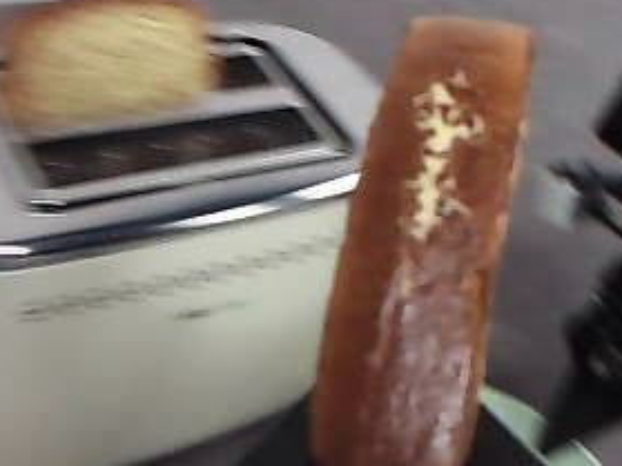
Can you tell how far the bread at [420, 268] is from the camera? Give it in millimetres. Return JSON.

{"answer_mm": 98}

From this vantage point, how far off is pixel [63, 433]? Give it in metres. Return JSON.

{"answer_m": 0.484}

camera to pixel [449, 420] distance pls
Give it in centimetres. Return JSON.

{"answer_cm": 9.8}

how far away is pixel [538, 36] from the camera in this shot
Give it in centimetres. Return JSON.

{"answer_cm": 101.4}

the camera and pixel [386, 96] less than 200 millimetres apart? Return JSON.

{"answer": true}

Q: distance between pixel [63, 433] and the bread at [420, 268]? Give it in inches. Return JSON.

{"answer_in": 16.4}

